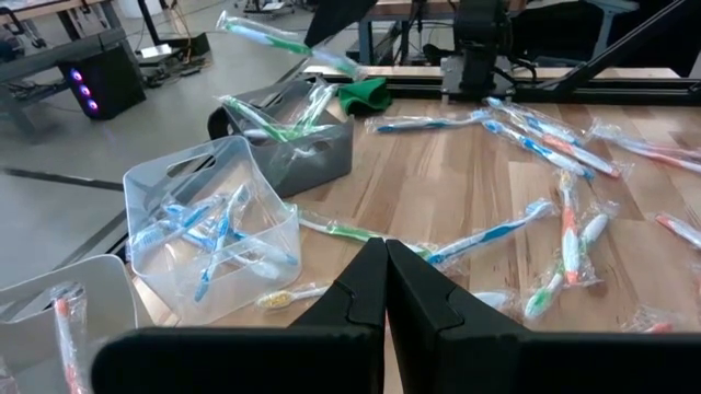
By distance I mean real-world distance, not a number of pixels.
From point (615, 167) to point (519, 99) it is 23cm.
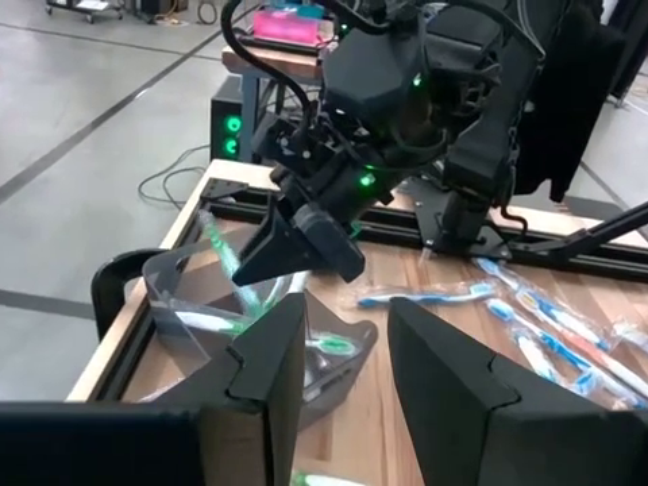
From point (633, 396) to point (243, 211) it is 51cm.
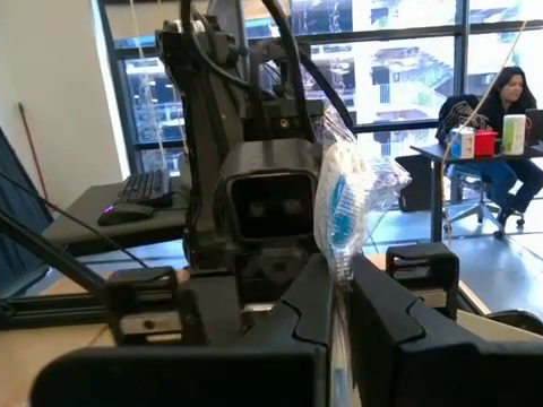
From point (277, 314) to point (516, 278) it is 271cm.
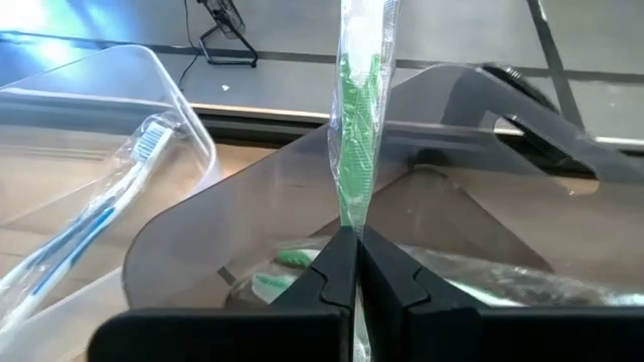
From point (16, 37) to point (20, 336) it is 275cm.
